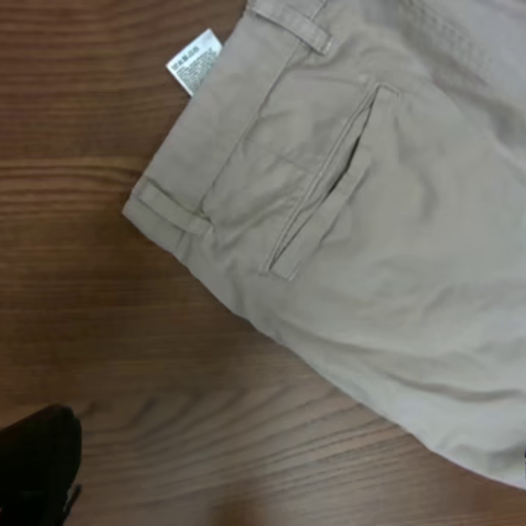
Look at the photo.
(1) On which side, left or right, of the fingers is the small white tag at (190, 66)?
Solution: left
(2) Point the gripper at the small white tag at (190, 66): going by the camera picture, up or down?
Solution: up
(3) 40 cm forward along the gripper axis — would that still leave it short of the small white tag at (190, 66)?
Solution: nope
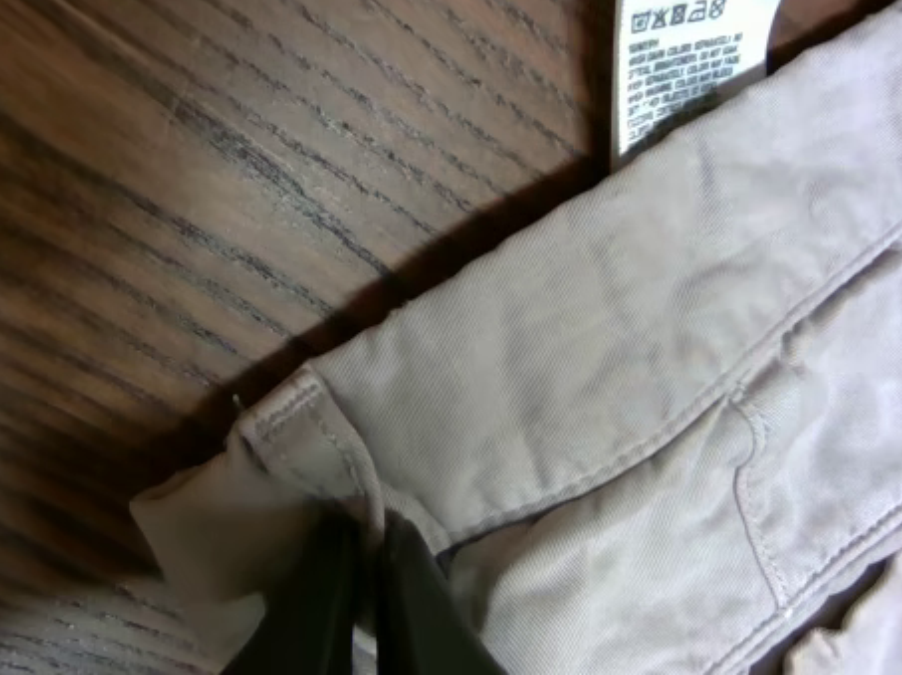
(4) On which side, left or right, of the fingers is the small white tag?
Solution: right
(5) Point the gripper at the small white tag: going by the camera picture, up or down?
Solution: up
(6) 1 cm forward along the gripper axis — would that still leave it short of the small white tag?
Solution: yep
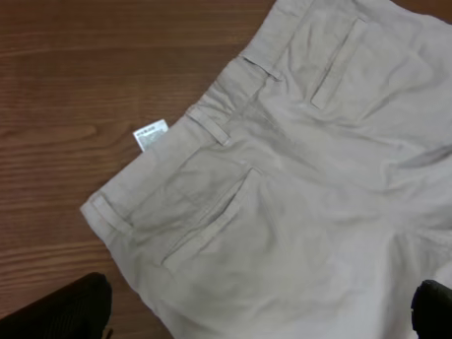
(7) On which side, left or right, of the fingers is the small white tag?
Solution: left
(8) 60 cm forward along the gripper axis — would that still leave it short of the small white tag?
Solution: nope
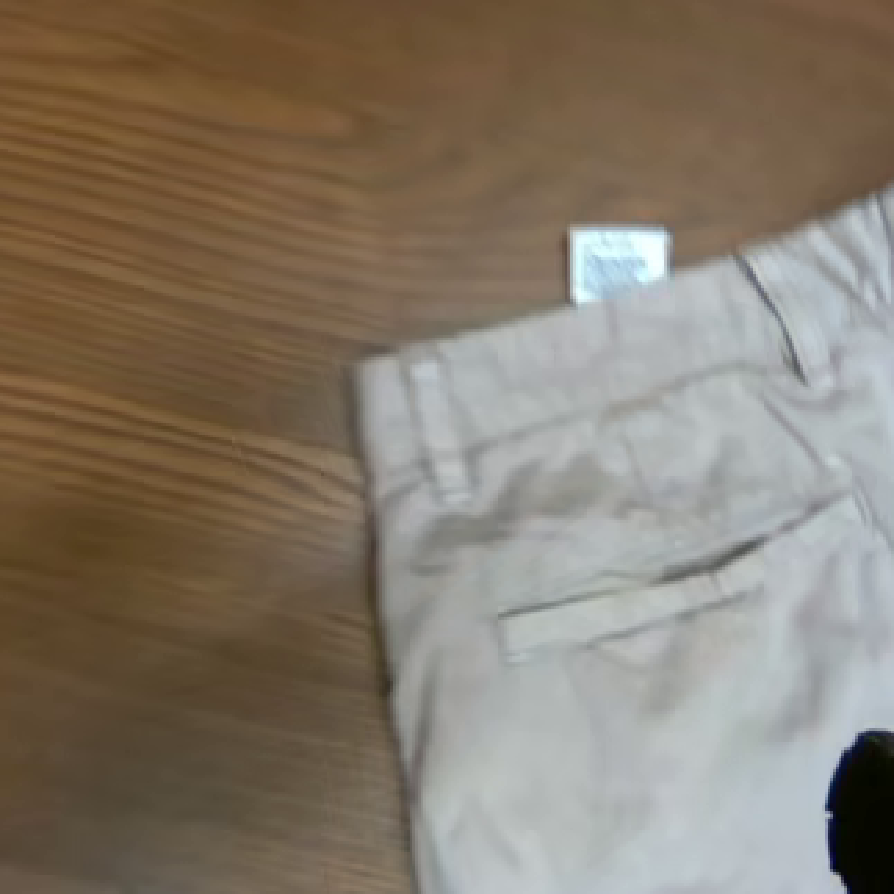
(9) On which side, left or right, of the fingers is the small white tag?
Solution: right
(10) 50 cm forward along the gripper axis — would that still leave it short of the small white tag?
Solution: nope
